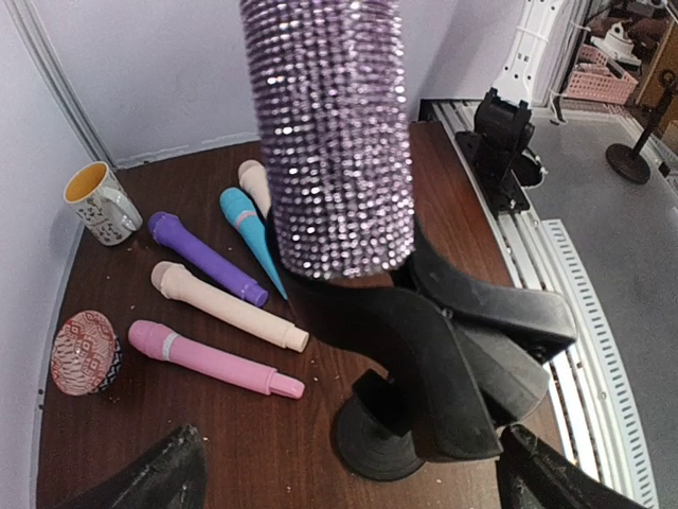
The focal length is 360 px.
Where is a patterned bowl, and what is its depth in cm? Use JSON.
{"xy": [86, 361], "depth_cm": 39.6}
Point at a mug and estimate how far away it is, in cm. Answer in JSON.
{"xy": [92, 193], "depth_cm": 42.1}
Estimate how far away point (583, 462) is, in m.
0.32
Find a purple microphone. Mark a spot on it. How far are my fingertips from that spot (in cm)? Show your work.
Where the fingertips would meet: pixel (352, 450), depth ≈ 9.3 cm
Purple microphone: pixel (325, 57), depth ≈ 6.5 cm
Forward = object depth − fingertip depth = 6.5 − 9.3 = -2.8 cm
Right of the fingertips ≈ -0.6 cm
Down from the fingertips ≈ -9.5 cm
Straight-line distance = √(forward² + right² + down²) = √((-2.8)² + (-0.6)² + (-9.5)²) = 9.9 cm
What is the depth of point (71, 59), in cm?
45.3
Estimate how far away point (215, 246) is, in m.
0.51
